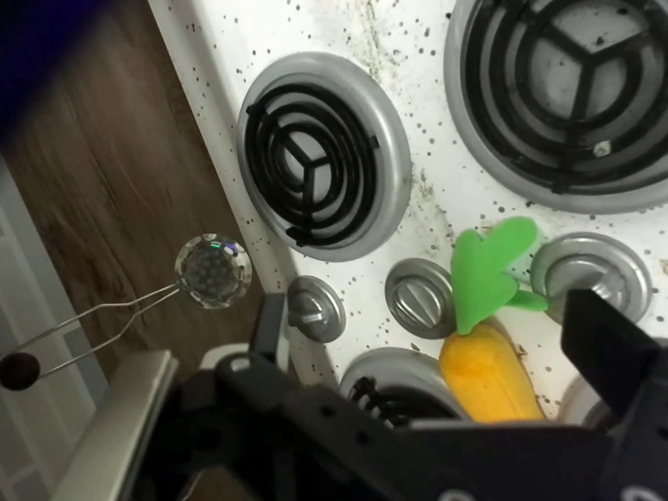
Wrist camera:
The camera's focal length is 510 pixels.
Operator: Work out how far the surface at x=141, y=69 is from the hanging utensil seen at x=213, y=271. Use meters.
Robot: 0.17 meters
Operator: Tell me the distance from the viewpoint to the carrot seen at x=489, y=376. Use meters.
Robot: 0.27 meters
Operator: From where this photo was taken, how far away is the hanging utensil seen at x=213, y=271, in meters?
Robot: 0.30 meters
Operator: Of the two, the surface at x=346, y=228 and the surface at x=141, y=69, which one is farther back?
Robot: The surface at x=141, y=69
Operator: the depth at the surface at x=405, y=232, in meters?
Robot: 0.31 meters
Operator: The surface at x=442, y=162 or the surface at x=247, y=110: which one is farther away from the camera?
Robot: The surface at x=247, y=110
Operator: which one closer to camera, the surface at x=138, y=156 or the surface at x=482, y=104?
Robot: The surface at x=482, y=104
